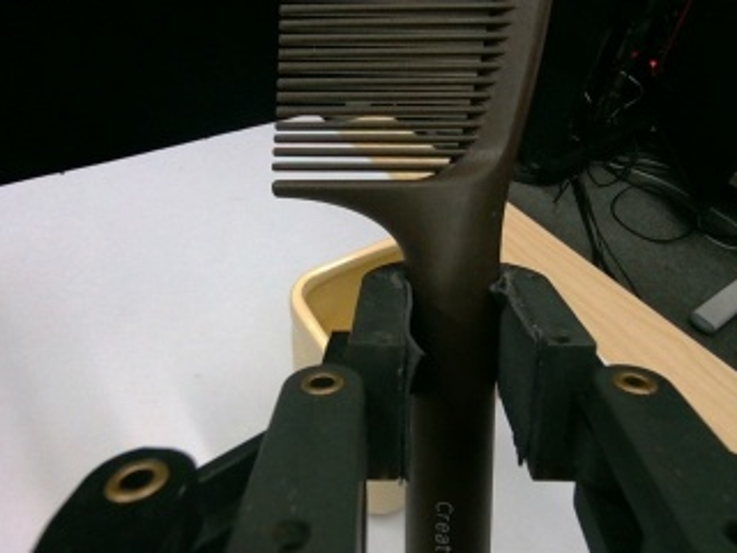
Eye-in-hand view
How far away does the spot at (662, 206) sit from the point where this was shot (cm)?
around 152.9 centimeters
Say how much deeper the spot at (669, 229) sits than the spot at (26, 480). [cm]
around 118.5 centimeters
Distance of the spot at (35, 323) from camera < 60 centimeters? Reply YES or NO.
YES
